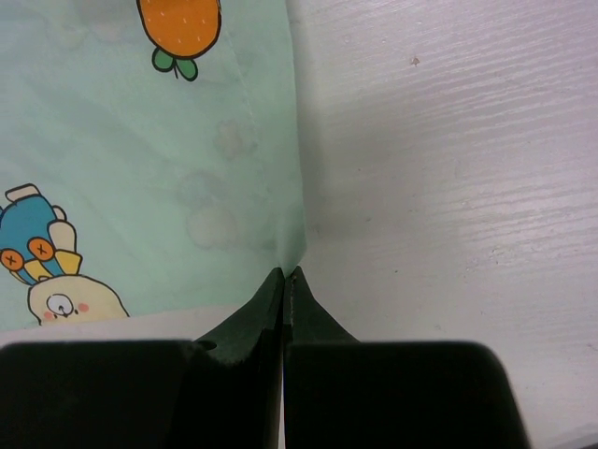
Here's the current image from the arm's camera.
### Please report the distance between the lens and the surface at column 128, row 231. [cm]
It's about 18.9 cm away.

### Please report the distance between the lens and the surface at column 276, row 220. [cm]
It's about 16.9 cm away.

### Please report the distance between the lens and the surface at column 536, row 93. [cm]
It's about 13.0 cm away.

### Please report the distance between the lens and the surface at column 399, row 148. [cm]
It's about 14.7 cm away.

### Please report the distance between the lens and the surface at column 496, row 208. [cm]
It's about 15.0 cm away.

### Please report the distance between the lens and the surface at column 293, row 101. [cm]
It's about 14.5 cm away.

